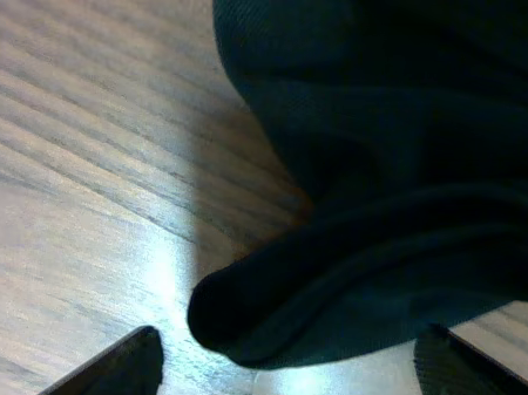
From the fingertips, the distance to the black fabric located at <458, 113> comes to 7.4cm.
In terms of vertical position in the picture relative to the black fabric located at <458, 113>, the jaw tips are further down.
